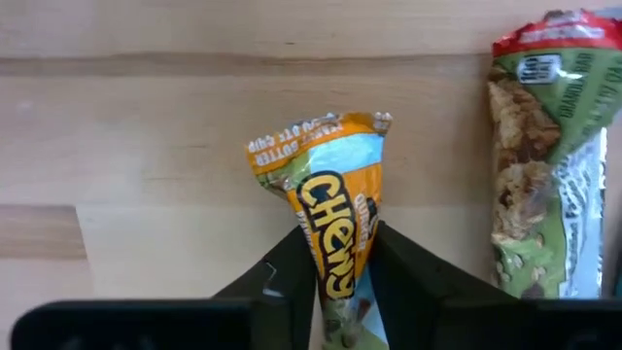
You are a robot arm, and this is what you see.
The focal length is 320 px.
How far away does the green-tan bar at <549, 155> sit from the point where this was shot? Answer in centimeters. roughly 9.1 centimeters
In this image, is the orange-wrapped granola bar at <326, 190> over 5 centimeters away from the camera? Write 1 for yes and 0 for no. 1
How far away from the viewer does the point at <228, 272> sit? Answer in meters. roughly 0.118 meters
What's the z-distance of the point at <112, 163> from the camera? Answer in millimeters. roughly 106 millimeters
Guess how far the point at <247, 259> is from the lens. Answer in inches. roughly 4.6 inches
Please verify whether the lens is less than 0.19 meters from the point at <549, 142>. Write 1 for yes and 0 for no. 1
